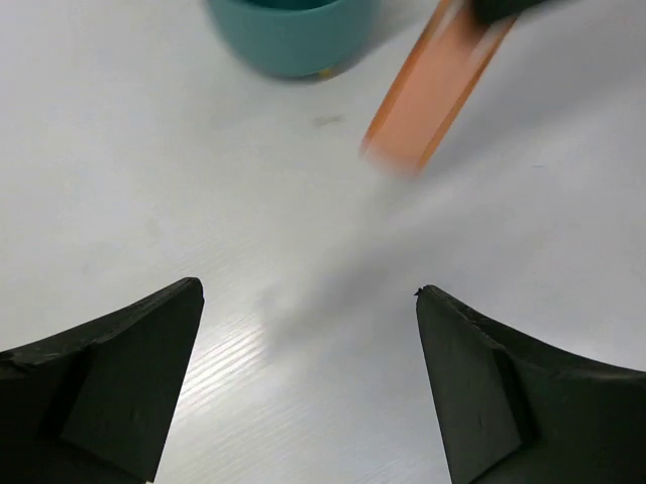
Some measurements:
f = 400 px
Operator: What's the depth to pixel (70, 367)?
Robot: Around 7.4 centimetres.
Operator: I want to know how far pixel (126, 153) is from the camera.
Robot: Estimated at 34.0 centimetres.
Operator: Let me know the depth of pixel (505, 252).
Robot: 33.2 centimetres.
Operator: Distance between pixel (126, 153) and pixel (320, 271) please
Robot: The distance is about 19.6 centimetres.
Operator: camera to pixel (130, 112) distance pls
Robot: It's about 34.6 centimetres away.
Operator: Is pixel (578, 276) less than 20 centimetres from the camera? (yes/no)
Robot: No.
